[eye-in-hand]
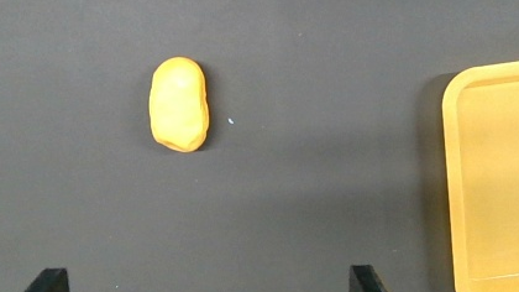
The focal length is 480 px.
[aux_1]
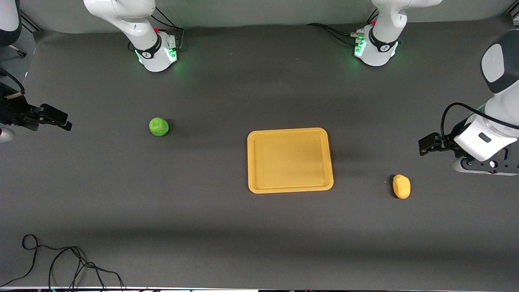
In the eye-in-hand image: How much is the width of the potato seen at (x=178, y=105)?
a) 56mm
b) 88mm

a

